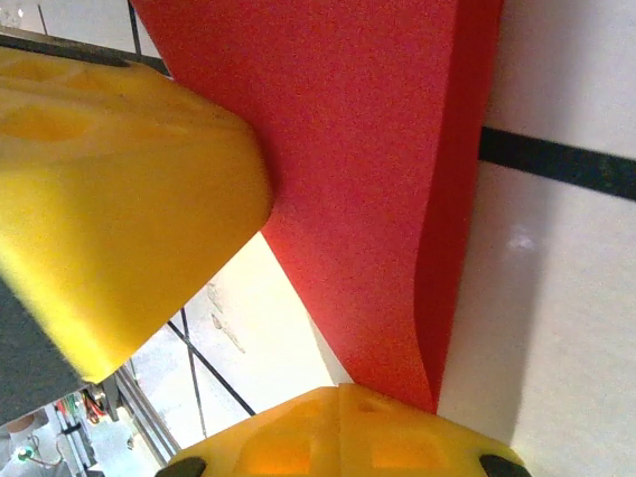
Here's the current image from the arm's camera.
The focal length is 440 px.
<question>Tell me which of the spot at pixel column 454, row 139 and the spot at pixel column 181, row 68 is more distant from the lens.</question>
<answer>The spot at pixel column 181, row 68, by depth.</answer>
<question>The spot at pixel column 31, row 312 is how far from the camera?</question>
<answer>5.7 centimeters.</answer>
<question>From where the camera is, is the spot at pixel column 177, row 356 the more distant one compared to the spot at pixel column 213, row 146? (yes/no)</question>
<answer>Yes</answer>
<question>How far off is the spot at pixel column 553, row 77 from whoever took this picture?</question>
<answer>The camera is 4.5 centimeters from the spot at pixel column 553, row 77.</answer>
<question>Distance of the spot at pixel column 190, row 142 from the lens?</question>
<answer>Looks like 6.2 centimeters.</answer>
